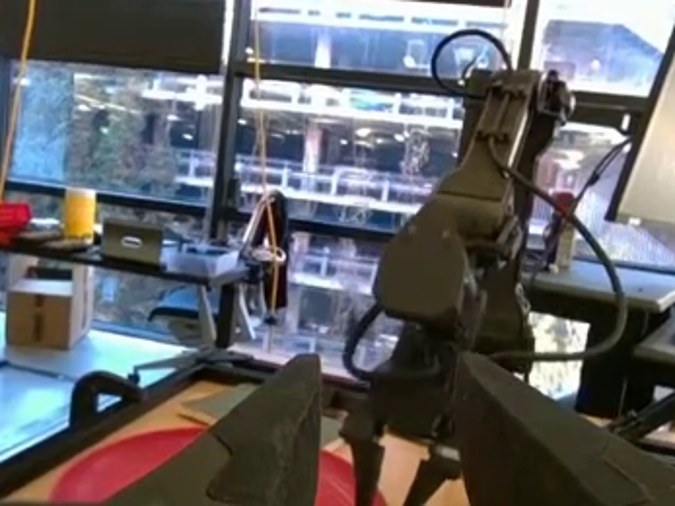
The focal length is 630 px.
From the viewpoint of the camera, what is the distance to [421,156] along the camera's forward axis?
2877 millimetres

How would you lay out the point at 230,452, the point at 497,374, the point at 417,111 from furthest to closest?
1. the point at 417,111
2. the point at 497,374
3. the point at 230,452

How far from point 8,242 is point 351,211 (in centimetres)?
144.8

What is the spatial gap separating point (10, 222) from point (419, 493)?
2379mm

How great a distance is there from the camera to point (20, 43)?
3.210 metres

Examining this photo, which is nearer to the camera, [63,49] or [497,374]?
[497,374]

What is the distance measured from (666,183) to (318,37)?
7.001ft

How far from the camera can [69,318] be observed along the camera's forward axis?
3.308m

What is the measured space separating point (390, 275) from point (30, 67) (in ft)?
11.237

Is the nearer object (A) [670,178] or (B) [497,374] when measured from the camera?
(B) [497,374]

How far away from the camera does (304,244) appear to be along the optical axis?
3025 millimetres

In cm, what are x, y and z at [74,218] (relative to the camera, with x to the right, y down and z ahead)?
(-107.8, -13.8, 256.7)

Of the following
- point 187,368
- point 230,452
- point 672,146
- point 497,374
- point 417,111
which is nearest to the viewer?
point 230,452

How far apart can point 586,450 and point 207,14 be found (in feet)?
10.654

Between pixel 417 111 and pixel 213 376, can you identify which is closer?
pixel 213 376

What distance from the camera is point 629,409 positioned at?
44.80 inches

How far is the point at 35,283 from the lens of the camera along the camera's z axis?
11.046 ft

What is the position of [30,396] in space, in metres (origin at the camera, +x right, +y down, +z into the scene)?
(-1.462, 0.681, 2.936)

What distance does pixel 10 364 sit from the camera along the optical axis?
319.5cm

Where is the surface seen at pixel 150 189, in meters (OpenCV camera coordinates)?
(-0.948, -0.318, 3.190)

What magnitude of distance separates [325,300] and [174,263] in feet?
3.091

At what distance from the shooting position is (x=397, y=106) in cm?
288.5

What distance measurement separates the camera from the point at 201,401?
0.758 m
